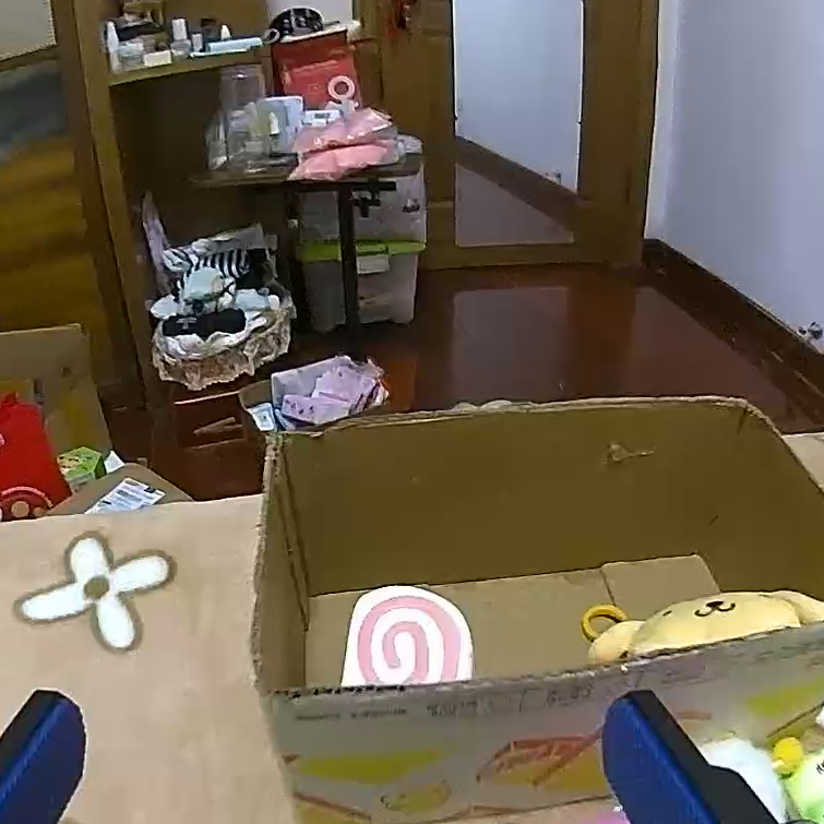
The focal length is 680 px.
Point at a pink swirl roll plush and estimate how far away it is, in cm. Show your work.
Position in the image: (408, 639)
Opposite edges: (347, 636), (470, 636)
Size in pixels = 470 - 347 = 123 px
True size ~ 5.2 cm
Depth = focal length * true size / size in pixels = 680 * 5.2 / 123 = 28.7 cm
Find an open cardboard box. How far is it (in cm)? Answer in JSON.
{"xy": [571, 757], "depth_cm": 23.6}
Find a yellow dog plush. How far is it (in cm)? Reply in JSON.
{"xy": [704, 622], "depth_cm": 25.2}
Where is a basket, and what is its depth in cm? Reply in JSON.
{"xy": [224, 333], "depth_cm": 118.3}
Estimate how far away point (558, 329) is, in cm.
167.2
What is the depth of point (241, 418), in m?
1.204
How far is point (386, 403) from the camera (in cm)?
117.5
